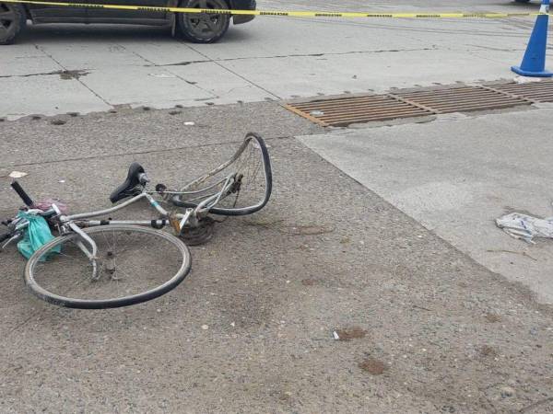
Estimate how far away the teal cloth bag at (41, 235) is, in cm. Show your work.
Endpoints: (28, 211), (28, 258)
Physical size ≈ 29.1 cm
Size in the image = 258 - 211 = 47 px
Focal length ≈ 660 px
Distance = focal length × physical size / size in the image = 660 × 29.1 / 47 = 408.6 cm
